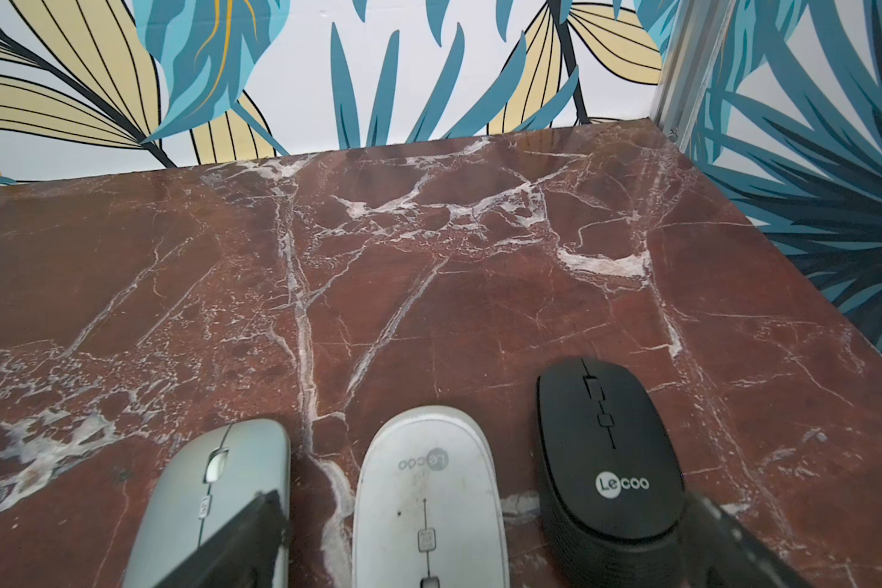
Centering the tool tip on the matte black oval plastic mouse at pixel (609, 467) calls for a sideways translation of 0.052 m to the right.
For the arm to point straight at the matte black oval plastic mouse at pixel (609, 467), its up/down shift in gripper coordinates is 0.047 m down.
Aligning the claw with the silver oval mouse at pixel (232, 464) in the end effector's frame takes 0.107 m to the left and 0.057 m down.
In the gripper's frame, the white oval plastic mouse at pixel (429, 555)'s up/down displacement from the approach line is 0.061 m down.
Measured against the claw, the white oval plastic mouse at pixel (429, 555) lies left.
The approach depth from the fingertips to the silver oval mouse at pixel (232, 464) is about 0.061 m.
